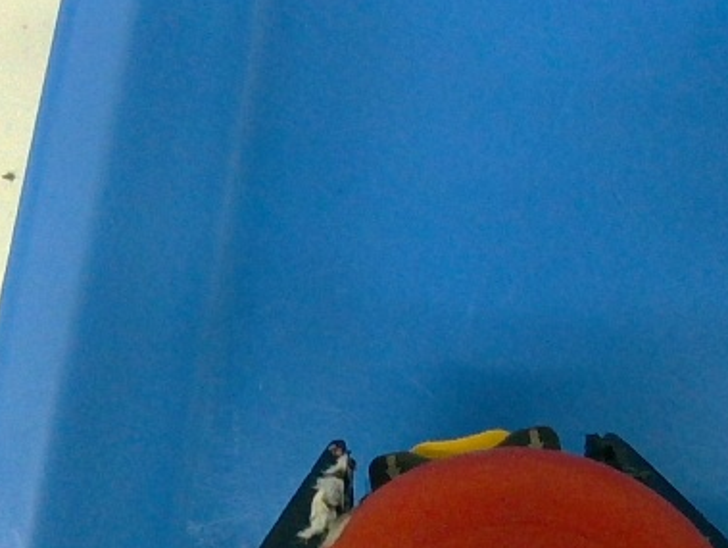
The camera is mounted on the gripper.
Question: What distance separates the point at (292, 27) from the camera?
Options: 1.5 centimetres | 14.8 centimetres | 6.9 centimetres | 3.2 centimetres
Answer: 14.8 centimetres

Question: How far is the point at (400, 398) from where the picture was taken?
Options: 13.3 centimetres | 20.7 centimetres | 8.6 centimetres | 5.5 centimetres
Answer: 13.3 centimetres

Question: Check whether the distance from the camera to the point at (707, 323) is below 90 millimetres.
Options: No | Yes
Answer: No

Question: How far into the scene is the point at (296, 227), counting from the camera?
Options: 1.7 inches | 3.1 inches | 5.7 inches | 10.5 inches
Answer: 5.7 inches

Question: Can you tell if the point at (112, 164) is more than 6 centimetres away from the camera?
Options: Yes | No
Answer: Yes

